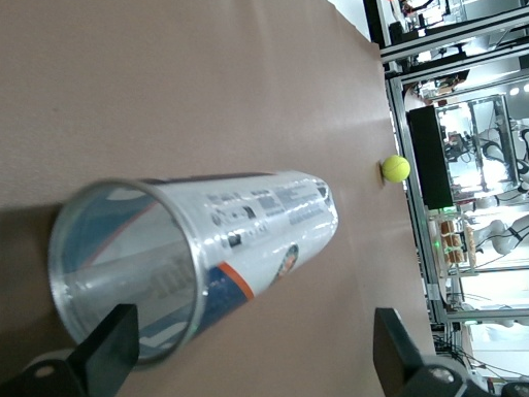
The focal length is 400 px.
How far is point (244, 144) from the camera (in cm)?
35.1
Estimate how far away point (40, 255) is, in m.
0.17
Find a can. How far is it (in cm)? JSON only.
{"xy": [188, 249], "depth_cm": 14.3}
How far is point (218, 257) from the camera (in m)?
0.16
